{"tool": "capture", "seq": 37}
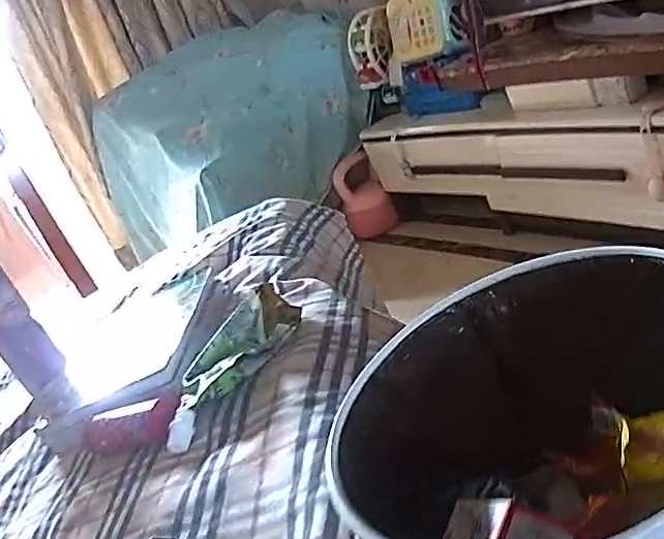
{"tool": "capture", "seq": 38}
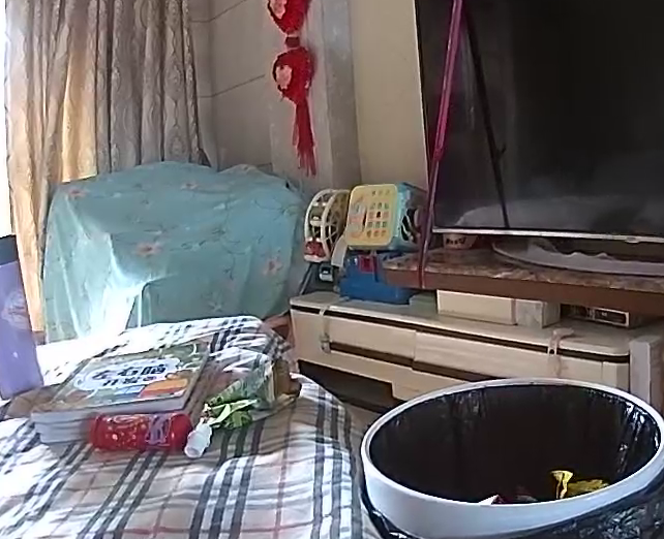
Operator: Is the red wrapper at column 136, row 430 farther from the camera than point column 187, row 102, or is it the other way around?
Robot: point column 187, row 102
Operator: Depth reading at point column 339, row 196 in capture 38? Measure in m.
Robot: 2.07 metres
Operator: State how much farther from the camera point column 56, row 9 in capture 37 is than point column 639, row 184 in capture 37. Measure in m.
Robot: 1.21 metres
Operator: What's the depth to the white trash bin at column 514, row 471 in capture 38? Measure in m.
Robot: 0.47 metres
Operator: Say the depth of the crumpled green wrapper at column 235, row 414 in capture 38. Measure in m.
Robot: 0.53 metres
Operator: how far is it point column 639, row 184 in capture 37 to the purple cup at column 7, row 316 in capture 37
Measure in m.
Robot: 1.07 metres
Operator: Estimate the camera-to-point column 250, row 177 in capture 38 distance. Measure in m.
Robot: 2.42 metres
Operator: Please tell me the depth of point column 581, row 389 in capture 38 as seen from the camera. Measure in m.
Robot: 0.45 metres
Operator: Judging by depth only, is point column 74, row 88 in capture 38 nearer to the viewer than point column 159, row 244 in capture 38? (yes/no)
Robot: no
